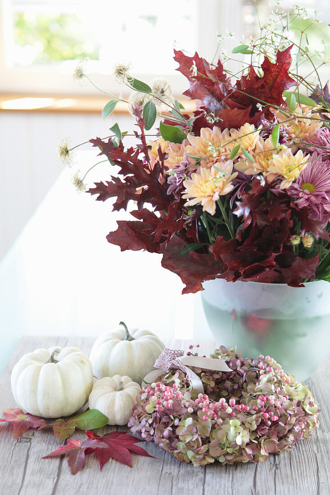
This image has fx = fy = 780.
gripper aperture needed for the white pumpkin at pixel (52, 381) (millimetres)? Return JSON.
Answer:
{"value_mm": 96}
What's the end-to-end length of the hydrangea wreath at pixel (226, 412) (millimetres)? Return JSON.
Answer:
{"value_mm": 206}
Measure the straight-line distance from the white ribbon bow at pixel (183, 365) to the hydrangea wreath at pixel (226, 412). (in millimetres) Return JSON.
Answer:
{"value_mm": 91}
